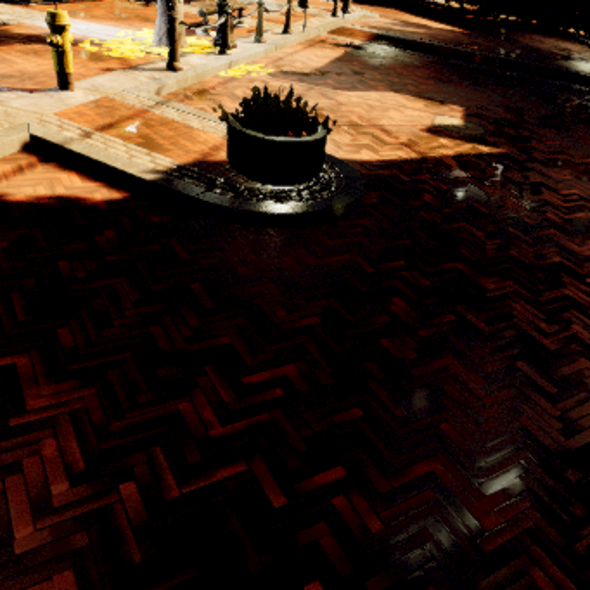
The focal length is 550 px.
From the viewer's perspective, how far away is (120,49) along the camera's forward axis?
33.7ft

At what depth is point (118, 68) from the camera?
928 centimetres

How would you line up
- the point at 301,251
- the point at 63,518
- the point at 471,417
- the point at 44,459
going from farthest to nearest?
1. the point at 301,251
2. the point at 471,417
3. the point at 44,459
4. the point at 63,518

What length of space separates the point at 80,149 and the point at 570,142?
7917 mm

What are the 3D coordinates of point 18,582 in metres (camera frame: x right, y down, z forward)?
(-1.09, 1.16, 2.44)

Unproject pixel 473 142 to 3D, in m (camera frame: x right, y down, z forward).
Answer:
(2.90, -2.46, 8.56)

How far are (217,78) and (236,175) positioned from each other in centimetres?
479

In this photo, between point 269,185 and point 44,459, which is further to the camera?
point 269,185

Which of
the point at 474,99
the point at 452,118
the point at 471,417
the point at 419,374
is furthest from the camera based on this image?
the point at 474,99

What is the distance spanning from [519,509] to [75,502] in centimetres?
221

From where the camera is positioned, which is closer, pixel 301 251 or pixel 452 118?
pixel 301 251

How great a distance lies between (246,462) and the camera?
9.82 feet

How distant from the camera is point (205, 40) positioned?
39.4 feet

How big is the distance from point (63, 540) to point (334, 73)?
1096 cm

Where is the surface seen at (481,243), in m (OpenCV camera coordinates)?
(1.95, -0.54, 5.49)

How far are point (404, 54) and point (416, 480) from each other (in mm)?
14641

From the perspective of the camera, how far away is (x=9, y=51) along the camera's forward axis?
932 centimetres

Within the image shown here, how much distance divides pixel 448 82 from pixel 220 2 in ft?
17.4

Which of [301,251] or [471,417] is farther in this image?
[301,251]

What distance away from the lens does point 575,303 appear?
4638 mm

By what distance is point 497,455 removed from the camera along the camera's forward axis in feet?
10.2

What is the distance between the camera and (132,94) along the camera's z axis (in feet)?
26.3

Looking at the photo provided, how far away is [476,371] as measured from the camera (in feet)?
12.3
